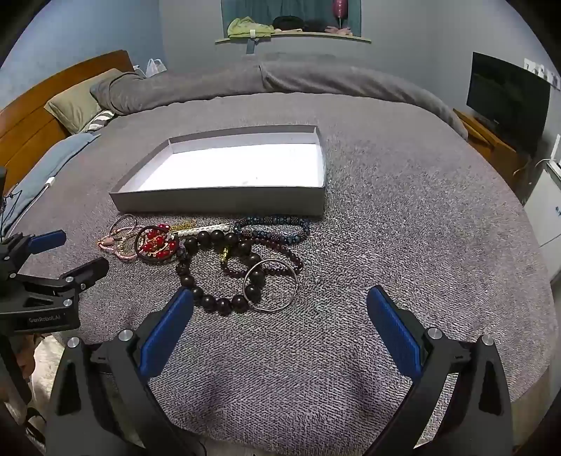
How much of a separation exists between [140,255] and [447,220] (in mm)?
368

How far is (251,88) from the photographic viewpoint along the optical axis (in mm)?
701

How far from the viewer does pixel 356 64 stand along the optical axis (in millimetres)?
946

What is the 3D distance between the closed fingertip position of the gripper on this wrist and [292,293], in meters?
0.061

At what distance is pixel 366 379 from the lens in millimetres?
133

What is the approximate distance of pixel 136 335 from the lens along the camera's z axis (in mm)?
64

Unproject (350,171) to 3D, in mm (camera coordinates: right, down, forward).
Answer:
(103, -83, 284)

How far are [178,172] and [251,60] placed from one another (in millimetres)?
1120

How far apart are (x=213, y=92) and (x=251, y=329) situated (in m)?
0.893

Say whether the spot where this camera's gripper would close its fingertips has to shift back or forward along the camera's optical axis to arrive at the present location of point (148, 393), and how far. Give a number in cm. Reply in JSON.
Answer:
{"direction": "back", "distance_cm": 8.6}

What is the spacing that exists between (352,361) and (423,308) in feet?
0.285

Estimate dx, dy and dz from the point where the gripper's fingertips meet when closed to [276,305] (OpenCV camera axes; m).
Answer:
(-0.002, 0.030, 0.053)

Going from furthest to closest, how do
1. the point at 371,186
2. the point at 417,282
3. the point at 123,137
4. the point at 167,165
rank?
the point at 123,137 → the point at 167,165 → the point at 371,186 → the point at 417,282

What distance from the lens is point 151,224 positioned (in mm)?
237

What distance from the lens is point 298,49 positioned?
1644 mm

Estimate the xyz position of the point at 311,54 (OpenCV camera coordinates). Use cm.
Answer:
(20.9, -109.0, 100.5)

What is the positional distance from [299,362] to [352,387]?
49mm

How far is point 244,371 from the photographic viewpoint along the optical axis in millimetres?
147

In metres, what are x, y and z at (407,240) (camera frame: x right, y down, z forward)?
(0.138, 0.011, 0.201)

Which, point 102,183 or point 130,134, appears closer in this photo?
point 102,183

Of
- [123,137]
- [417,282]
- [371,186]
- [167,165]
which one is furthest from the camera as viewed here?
[123,137]

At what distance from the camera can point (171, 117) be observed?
24.43 inches

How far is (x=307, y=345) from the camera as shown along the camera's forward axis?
0.158 meters

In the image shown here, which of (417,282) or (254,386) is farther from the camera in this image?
(417,282)

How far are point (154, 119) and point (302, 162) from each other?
2.276 ft

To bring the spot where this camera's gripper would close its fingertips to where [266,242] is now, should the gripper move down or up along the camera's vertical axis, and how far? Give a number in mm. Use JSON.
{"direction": "up", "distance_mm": 25}
